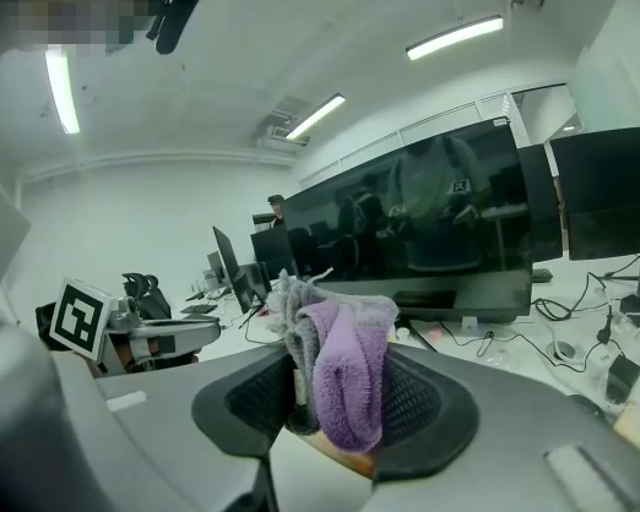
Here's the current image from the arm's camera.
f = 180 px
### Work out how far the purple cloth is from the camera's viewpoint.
0.2 ft.

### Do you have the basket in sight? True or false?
False.

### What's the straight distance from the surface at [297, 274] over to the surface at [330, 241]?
0.7 ft.

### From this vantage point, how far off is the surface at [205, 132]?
9.0 ft.

